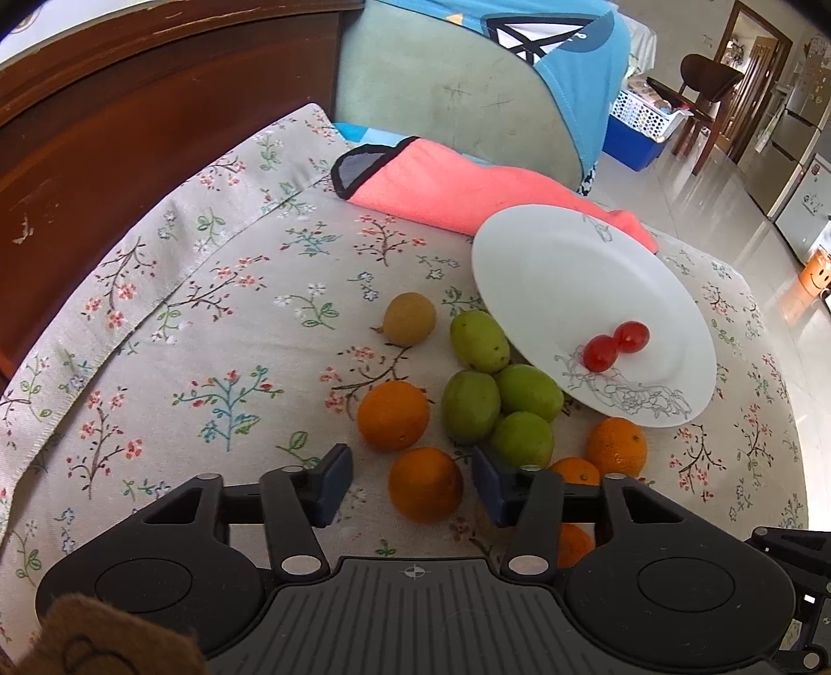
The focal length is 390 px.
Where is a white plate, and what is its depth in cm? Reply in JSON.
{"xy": [558, 277], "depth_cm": 26.1}
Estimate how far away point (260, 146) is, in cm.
27.0
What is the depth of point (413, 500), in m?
0.14
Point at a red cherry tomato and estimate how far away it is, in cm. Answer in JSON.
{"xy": [630, 336], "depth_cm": 22.0}
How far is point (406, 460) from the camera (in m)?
0.15
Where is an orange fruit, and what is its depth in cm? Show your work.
Pixel: (425, 484)
Opposite edges: (389, 494), (462, 476)
Apparent size = √((462 − 389)² + (494 − 476)²) = 75 px
Actual size ≈ 3.0 cm
Distance from the camera = focal length × actual size / apparent size = 390 × 3.0 / 75 = 15.6 cm
